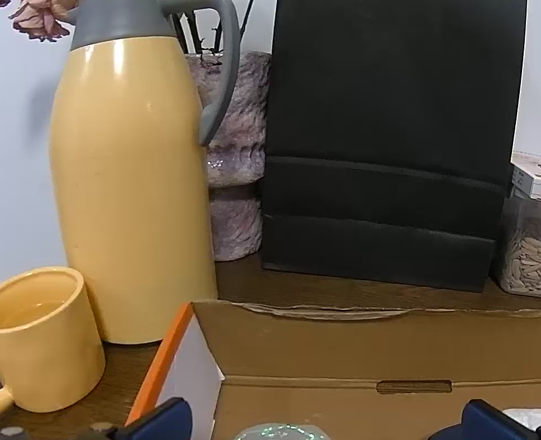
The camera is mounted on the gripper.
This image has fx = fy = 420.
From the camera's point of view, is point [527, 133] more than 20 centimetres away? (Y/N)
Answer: Y
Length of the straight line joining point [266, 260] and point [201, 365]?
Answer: 21.8 centimetres
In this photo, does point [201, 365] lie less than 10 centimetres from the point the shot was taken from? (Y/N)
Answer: N
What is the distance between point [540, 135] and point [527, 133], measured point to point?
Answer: 1.9 centimetres
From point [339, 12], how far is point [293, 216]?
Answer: 22.4 centimetres
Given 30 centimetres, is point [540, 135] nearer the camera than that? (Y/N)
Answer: N
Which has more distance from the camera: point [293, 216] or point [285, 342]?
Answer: point [293, 216]
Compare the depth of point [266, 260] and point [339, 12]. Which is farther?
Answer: point [266, 260]
